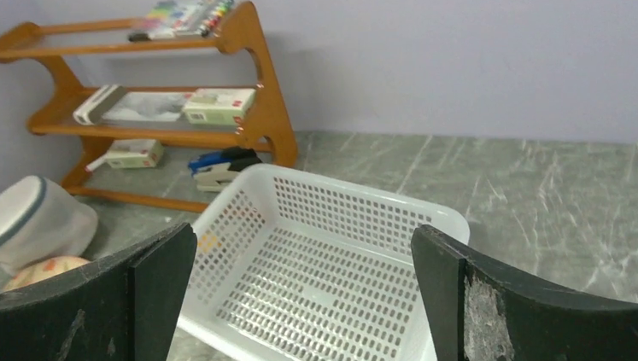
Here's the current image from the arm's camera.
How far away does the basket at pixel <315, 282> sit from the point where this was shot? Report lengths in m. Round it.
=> About 0.54 meters.
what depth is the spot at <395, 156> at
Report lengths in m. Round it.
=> The camera is 0.69 meters from the spot at <395, 156>.
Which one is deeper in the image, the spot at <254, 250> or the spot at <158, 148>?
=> The spot at <158, 148> lies farther out.
